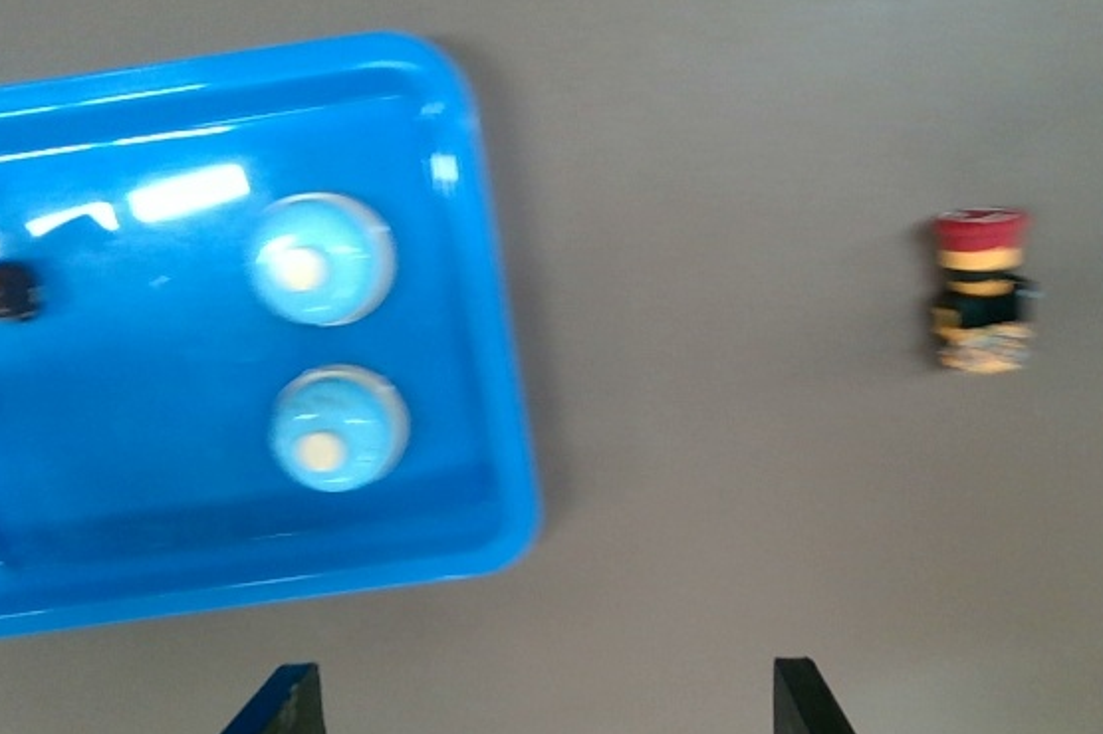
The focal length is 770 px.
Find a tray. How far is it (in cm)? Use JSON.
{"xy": [514, 435], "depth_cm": 37.7}
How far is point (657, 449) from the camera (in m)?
0.416
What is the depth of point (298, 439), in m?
0.366
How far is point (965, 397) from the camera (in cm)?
41.2
